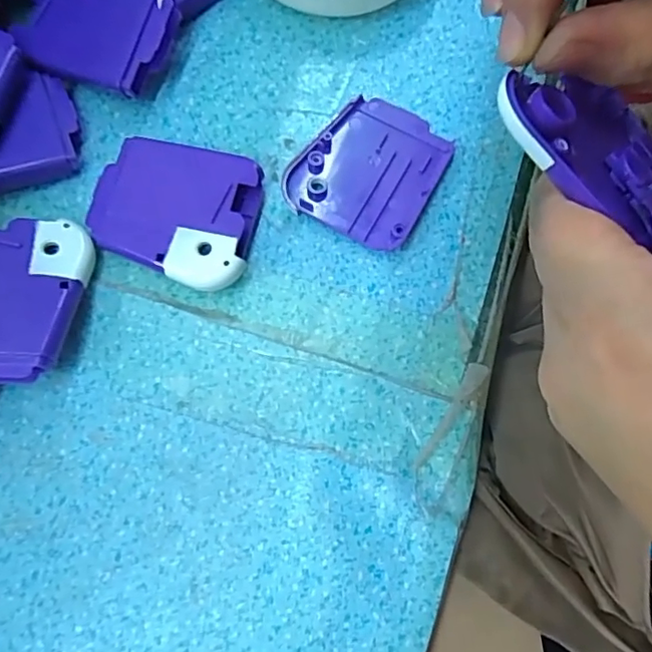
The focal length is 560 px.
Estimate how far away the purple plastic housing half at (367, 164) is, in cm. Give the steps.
Endpoints: (403, 108), (336, 231)
Physical size ≈ 5.6 cm
Apparent size = √((403 - 336)² + (231 - 108)²) = 140 px
Distance = focal length · physical size / apparent size = 560 · 5.6 / 140 = 22.4 cm
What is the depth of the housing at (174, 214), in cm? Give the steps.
Endpoints: (94, 189), (254, 233)
Physical size ≈ 6.3 cm
Apparent size = √((254 - 94)² + (233 - 189)²) = 166 px
Distance = focal length · physical size / apparent size = 560 · 6.3 / 166 = 21.3 cm
